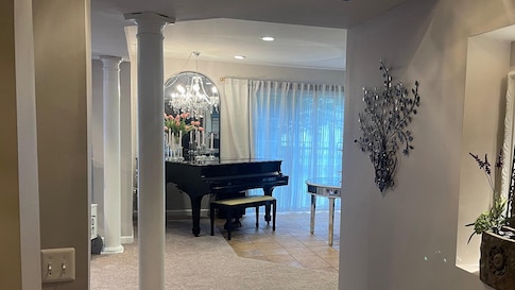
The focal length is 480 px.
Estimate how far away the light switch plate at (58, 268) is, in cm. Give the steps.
Edges: (57, 248), (57, 282)
Real span ≈ 12.5 cm
Apparent span = 282 - 248 = 34 px
Distance = focal length · real span / apparent span = 480 · 12.5 / 34 = 176.5 cm
